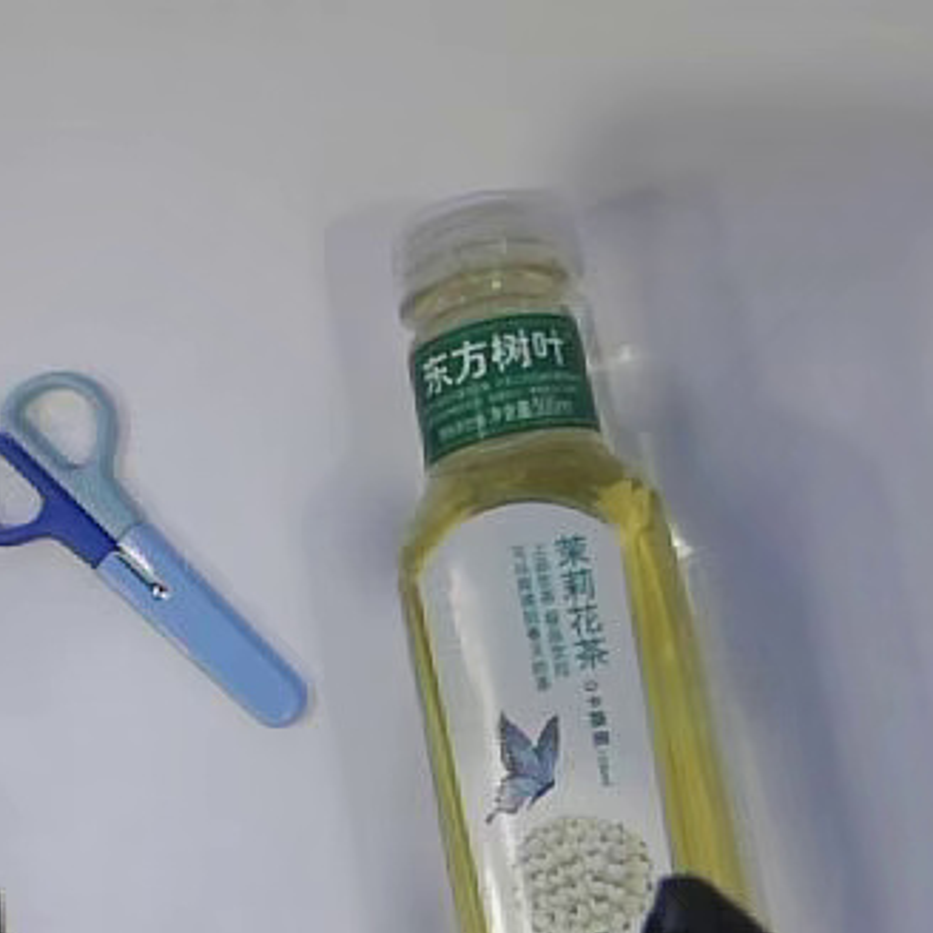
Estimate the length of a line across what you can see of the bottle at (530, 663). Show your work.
Physical span ≈ 5.9 cm
Endpoints: (419, 683), (694, 636)
Span in the image = sqrt((694 - 419)^2 + (683 - 636)^2) = 279 px
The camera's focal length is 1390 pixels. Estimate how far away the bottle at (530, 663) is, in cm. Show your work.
Depth = focal length * physical span / span in the image = 1390 * 5.9 / 279 = 29.4 cm
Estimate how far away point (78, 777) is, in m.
0.380
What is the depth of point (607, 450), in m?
0.311
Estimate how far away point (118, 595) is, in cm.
38.2
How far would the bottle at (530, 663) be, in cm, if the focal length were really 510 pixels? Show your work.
Depth = focal length * physical span / span in the image = 510 * 5.9 / 279 = 10.8 cm
